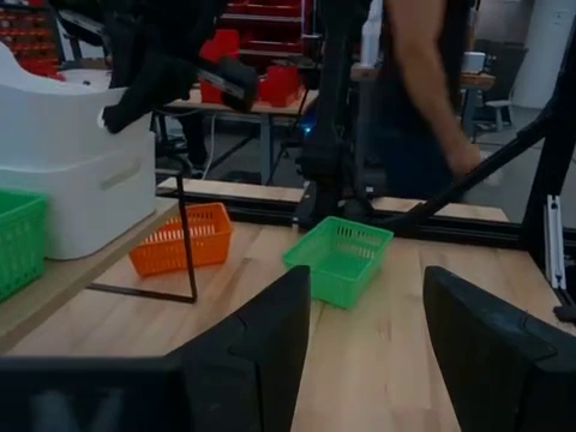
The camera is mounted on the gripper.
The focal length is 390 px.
Give me the side offset to the green basket seen at 1,265, measured from the fingertips.
Left by 243 millimeters
What is the distance between the camera and the green basket seen at 1,265?
266 millimeters
